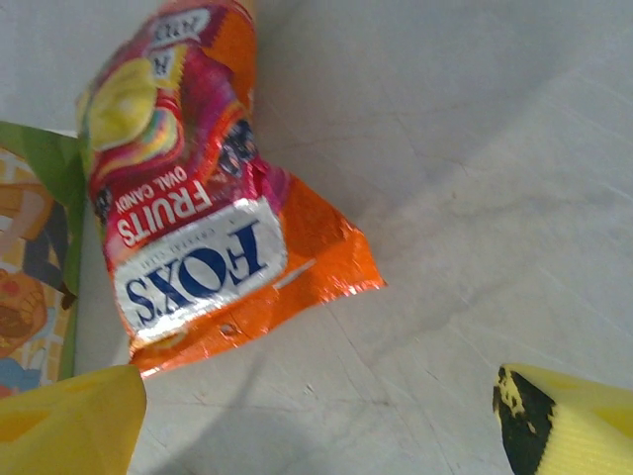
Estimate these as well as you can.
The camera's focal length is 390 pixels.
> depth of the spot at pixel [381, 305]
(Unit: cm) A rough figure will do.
Somewhere near 16 cm.
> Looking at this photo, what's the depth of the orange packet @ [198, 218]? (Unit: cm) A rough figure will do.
The orange packet @ [198, 218] sits about 15 cm away.
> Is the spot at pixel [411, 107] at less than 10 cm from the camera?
No
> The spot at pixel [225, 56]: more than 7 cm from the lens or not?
Yes
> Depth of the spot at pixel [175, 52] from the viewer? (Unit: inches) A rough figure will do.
The camera is 5 in from the spot at pixel [175, 52].
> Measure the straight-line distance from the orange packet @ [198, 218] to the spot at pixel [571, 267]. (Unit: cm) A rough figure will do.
Estimated: 13 cm.
